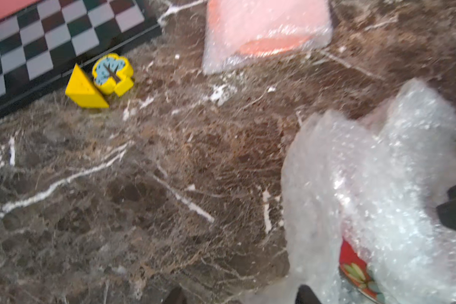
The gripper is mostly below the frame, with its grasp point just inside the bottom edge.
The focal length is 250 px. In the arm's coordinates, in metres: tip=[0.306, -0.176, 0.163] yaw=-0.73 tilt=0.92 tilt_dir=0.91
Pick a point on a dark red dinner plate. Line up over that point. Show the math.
Dark red dinner plate: pixel (358, 273)
Going straight down, the gripper lands at: (254, 291)
Offset right in the image ≈ 0.084 m
Offset up in the image ≈ 0.013 m
Image right, in the arm's axes = (cos(yaw), sin(yaw)) = (cos(-0.73), sin(-0.73)) = (0.745, -0.667)
Image up, in the arm's axes = (-sin(yaw), cos(yaw)) = (0.667, 0.745)
Move = offset right * image right + offset up * image up = 0.084 * (0.745, -0.667) + 0.013 * (0.667, 0.745) = (0.071, -0.046) m
Target = tip + move = (0.306, -0.176) + (0.071, -0.046) = (0.377, -0.222) m
Length of the move = sqrt(0.071^2 + (-0.046)^2) = 0.085 m
Already lined up (within 0.02 m)? 0.085 >= 0.02, so no
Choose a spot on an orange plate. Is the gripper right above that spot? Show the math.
Orange plate: pixel (267, 7)
Going straight down, the gripper lands at: (254, 291)
Offset right in the image ≈ 0.025 m
Offset up in the image ≈ 0.281 m
Image right, in the arm's axes = (cos(yaw), sin(yaw)) = (cos(-0.73), sin(-0.73)) = (0.745, -0.667)
Image up, in the arm's axes = (-sin(yaw), cos(yaw)) = (0.667, 0.745)
Move = offset right * image right + offset up * image up = 0.025 * (0.745, -0.667) + 0.281 * (0.667, 0.745) = (0.206, 0.193) m
Target = tip + move = (0.306, -0.176) + (0.206, 0.193) = (0.512, 0.017) m
Length of the move = sqrt(0.206^2 + 0.193^2) = 0.282 m
Lined up (within 0.02 m)? 0.282 >= 0.02, so no
